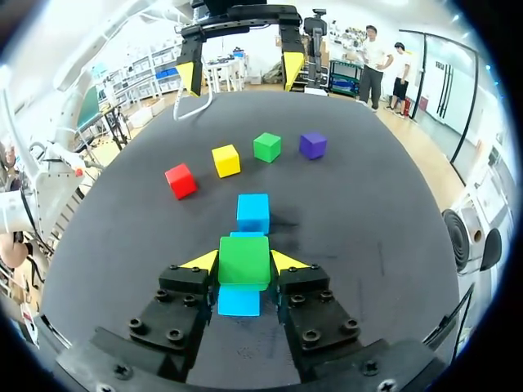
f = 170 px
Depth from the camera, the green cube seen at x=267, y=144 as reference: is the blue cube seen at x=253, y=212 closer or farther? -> Closer.
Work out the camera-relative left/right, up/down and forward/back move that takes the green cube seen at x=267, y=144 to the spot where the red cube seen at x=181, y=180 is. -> 10.9 centimeters left, 5.1 centimeters down, 3.6 centimeters back.
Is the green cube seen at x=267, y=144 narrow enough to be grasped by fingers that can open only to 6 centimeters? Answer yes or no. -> Yes.
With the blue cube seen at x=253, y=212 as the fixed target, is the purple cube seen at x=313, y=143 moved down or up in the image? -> Down.
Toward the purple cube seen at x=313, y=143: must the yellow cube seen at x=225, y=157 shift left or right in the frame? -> Right.
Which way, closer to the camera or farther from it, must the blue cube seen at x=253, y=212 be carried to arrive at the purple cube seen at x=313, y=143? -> Farther.
